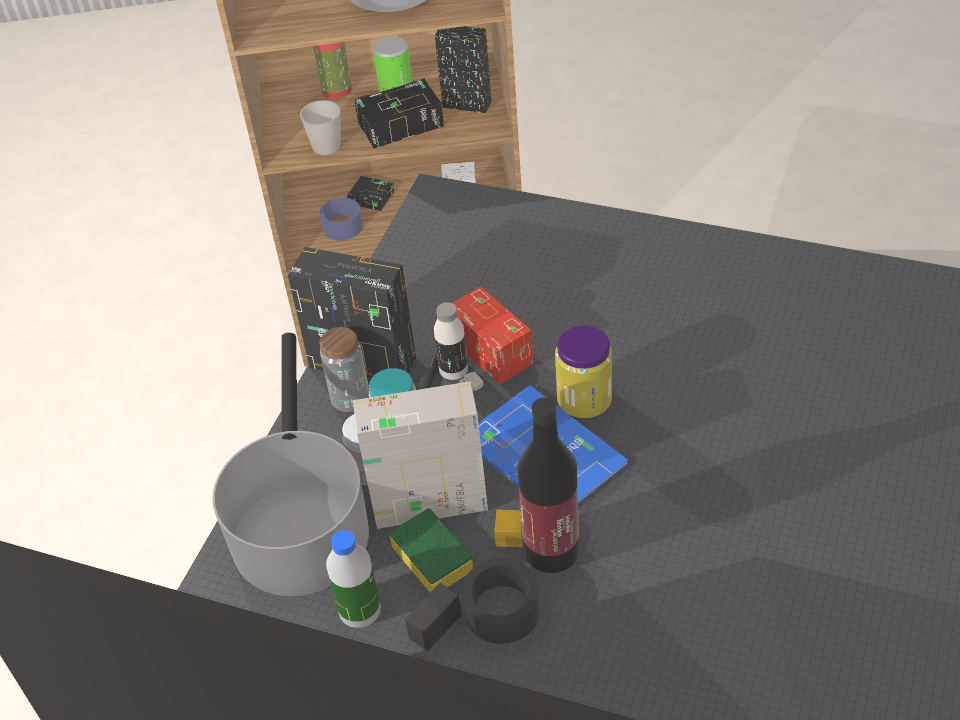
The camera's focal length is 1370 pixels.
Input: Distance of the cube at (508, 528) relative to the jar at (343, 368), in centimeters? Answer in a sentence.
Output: They're about 35 centimeters apart.
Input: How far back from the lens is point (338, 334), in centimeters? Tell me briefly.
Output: 200 centimeters from the camera.
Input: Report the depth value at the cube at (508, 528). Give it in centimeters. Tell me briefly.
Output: Somewhere near 186 centimeters.
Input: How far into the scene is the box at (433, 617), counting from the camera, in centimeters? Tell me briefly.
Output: 176 centimeters or so.
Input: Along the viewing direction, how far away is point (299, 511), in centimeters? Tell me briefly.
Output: Depth: 195 centimeters.
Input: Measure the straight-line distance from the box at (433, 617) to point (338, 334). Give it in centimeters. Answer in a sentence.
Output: It's about 47 centimeters.
